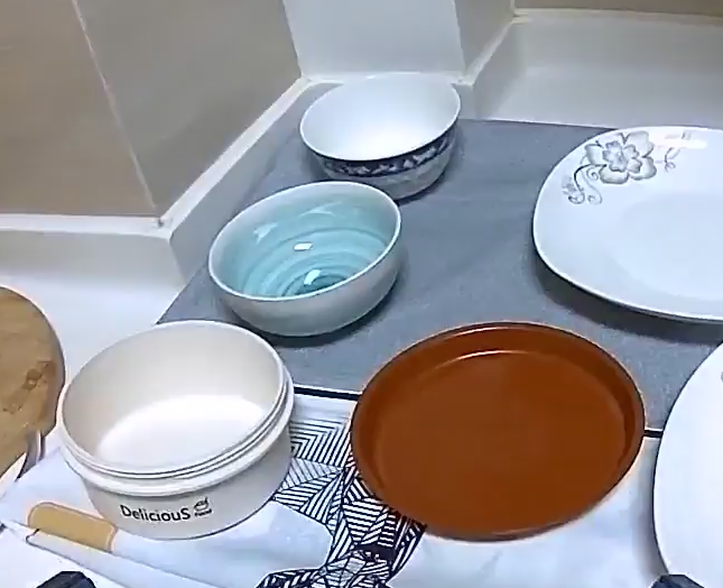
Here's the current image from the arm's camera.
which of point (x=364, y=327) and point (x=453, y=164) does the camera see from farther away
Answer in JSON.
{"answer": "point (x=453, y=164)"}
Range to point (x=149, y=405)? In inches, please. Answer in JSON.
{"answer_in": 18.0}
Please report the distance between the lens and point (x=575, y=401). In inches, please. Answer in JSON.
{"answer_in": 16.7}
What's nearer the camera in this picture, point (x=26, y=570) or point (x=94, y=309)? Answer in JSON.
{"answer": "point (x=26, y=570)"}
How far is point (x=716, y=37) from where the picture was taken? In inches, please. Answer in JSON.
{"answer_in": 26.7}
